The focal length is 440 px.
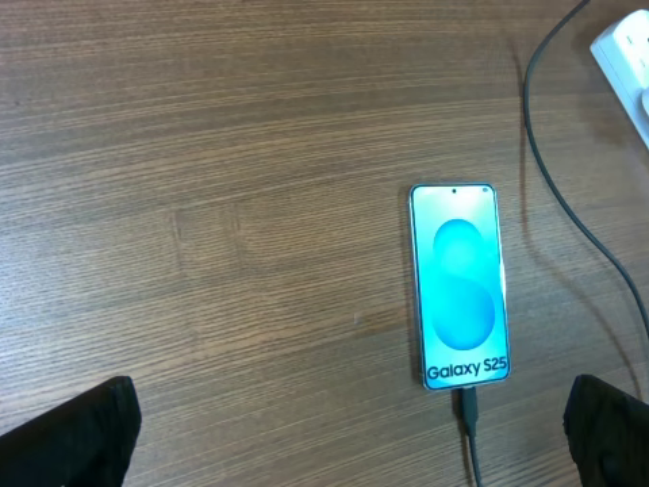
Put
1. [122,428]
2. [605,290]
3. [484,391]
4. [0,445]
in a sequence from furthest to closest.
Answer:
[605,290] > [484,391] > [122,428] > [0,445]

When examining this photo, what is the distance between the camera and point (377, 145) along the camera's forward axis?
31.6 centimetres

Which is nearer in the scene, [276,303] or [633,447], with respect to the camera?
[633,447]

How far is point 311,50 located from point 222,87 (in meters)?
0.07

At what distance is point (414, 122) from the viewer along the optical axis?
12.77 inches

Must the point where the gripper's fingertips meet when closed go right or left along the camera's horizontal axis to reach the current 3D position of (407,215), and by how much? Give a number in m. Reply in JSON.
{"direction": "right", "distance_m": 0.055}

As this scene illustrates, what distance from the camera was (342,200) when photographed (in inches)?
12.09

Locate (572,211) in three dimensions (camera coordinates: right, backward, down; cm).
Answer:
(20.6, -34.9, -2.6)

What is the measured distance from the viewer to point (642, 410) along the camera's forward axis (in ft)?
0.23

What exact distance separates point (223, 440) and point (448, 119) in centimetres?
27.4

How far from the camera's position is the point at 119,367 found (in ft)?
0.88

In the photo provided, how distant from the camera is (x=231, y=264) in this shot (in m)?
0.29

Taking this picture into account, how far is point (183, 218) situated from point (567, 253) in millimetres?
294

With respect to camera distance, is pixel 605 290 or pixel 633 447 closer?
pixel 633 447

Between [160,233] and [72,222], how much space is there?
0.05 metres

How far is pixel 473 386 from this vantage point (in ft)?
1.02

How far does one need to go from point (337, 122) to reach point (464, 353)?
188 mm

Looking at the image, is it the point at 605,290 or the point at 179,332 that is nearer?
the point at 179,332

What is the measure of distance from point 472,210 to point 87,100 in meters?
0.27

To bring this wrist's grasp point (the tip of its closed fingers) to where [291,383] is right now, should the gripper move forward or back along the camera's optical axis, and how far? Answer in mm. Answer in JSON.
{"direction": "forward", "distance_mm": 194}

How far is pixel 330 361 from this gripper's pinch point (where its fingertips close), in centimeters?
20.5

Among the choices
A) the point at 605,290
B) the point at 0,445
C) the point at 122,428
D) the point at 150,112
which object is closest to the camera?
the point at 0,445

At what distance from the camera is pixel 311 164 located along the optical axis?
305 mm

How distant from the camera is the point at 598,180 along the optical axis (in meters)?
0.36

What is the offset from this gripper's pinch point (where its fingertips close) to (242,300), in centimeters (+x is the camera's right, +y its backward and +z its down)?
(-5.8, -19.2, 0.3)

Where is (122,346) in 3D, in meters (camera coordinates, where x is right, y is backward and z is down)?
(-0.121, -0.270, 0.062)

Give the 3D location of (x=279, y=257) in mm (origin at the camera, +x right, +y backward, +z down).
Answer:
(-30, -294, 9)
